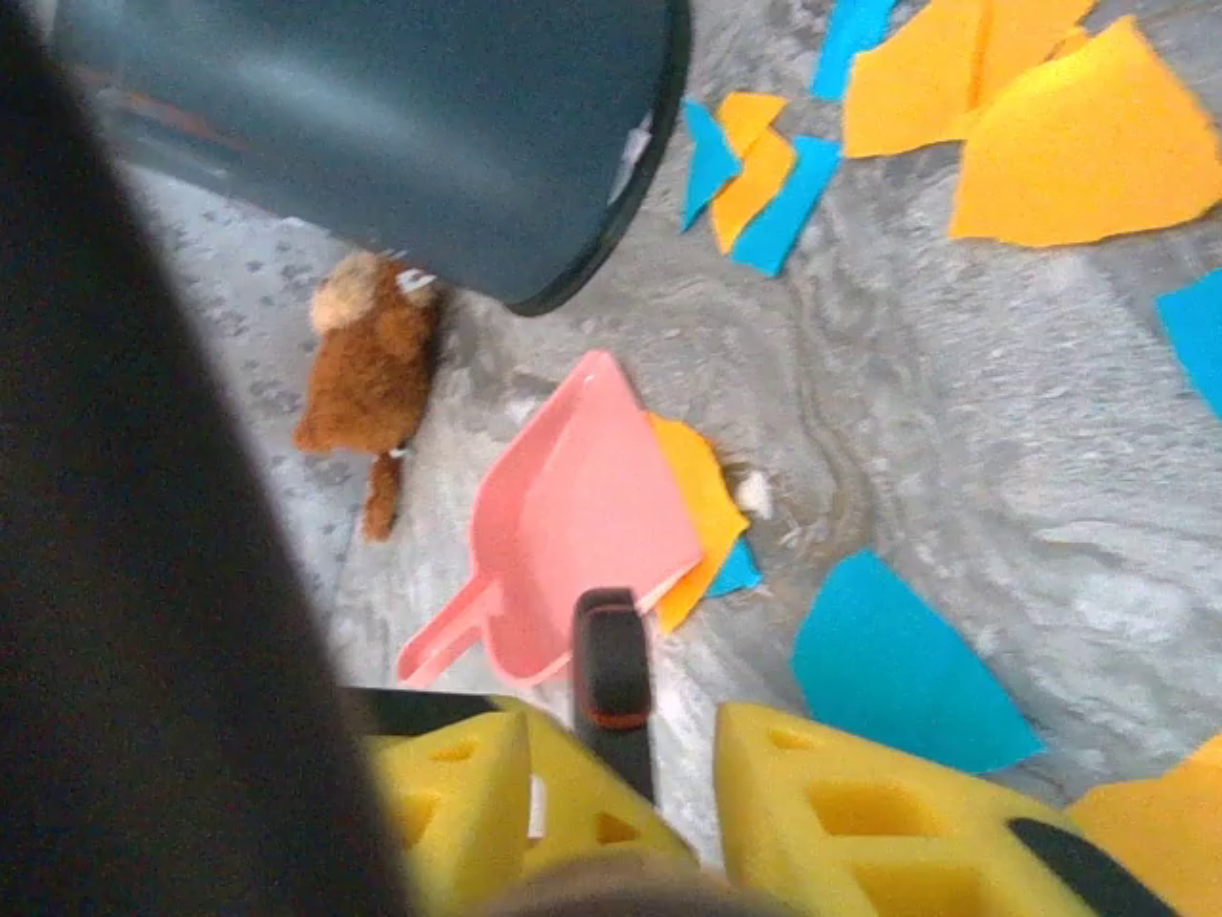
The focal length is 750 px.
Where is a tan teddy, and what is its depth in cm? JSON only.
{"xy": [375, 310], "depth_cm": 61.4}
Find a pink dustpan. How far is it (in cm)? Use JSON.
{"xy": [579, 507], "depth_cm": 39.1}
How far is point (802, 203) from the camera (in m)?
0.302
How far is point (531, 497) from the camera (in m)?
0.434
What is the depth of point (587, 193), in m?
0.400
